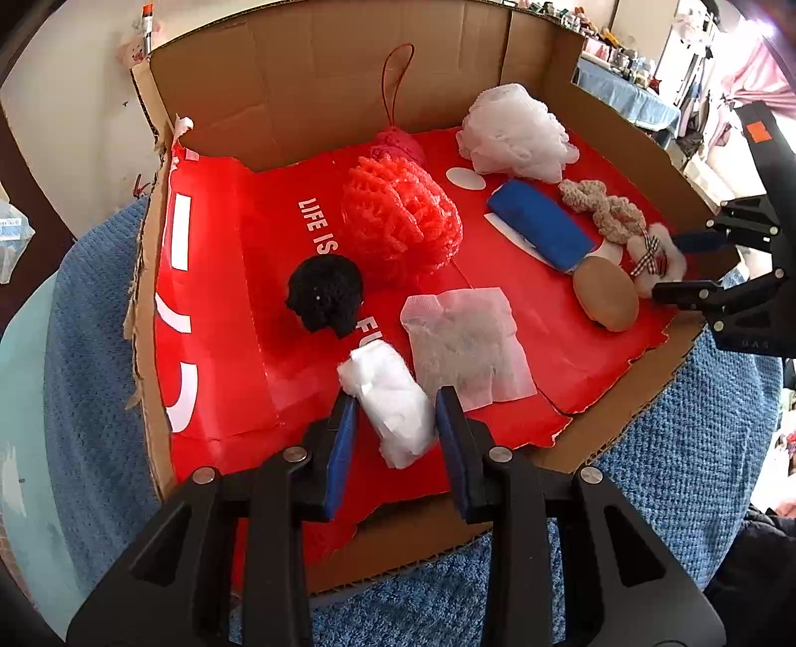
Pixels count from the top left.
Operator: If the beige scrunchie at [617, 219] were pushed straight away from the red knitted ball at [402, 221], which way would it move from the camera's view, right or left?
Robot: Right
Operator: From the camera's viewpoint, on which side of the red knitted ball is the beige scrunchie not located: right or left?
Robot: Left
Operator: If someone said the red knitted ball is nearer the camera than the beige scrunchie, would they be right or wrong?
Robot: Right
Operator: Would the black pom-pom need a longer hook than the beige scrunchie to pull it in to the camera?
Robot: No
